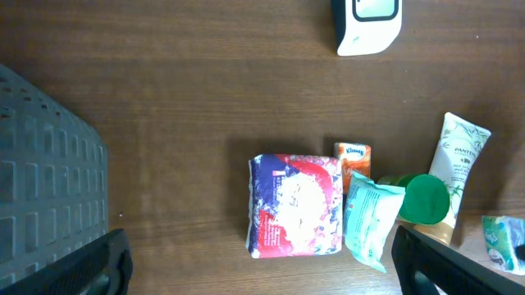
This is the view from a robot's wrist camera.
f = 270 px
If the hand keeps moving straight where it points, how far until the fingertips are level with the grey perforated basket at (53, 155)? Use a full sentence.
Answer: Counting only the direction the gripper points, the grey perforated basket at (53, 155) is ahead of the jaw tips by 5.7 inches.
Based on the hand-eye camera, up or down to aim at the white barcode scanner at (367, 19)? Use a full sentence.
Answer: To aim directly at the white barcode scanner at (367, 19), the end effector must shift, in its own camera frame, up.
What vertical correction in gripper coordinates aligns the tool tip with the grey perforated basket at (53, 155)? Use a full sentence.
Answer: In the gripper's frame, the vertical correction needed to align with the grey perforated basket at (53, 155) is 1.6 inches down.
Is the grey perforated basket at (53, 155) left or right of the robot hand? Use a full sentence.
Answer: To line up with the grey perforated basket at (53, 155), the gripper must shift left.
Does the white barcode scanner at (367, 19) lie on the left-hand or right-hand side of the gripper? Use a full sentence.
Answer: Aligning the TCP with the white barcode scanner at (367, 19) requires a shift to the right.
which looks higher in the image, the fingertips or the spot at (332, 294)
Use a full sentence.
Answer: The fingertips are higher in the image.
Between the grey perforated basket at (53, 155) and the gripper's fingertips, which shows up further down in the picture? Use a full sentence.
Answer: The gripper's fingertips are further down in the picture.
